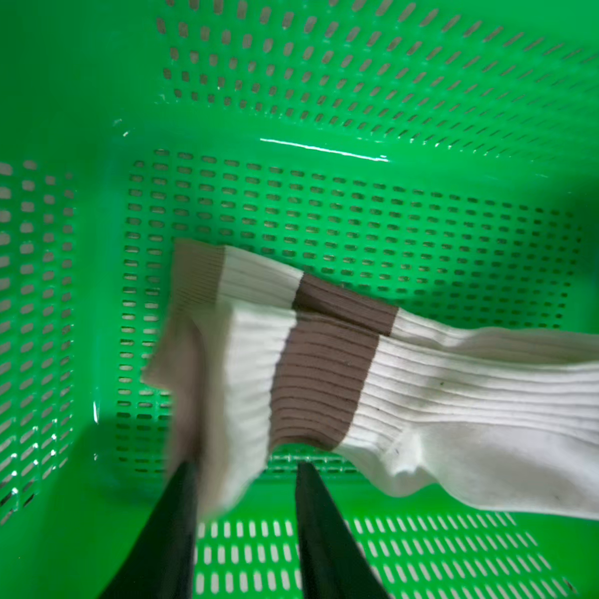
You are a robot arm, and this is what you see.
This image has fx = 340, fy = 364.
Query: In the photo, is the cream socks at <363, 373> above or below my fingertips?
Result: Above.
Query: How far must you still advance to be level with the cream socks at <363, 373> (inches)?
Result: 3.0 in.
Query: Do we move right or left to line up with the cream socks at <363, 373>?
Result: Right.
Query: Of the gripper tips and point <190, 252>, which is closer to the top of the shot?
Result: Point <190, 252>.
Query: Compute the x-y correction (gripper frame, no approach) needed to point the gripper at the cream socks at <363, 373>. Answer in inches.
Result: 2.2 in right, 1.0 in down.
